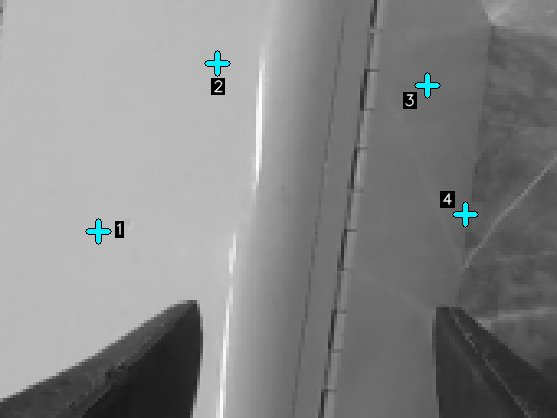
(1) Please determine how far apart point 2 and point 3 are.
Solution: 0.099 m
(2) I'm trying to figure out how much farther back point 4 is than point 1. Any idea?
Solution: 0.128 m
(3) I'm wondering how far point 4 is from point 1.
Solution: 0.205 m
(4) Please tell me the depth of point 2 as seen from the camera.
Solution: 0.209 m
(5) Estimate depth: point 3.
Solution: 0.270 m
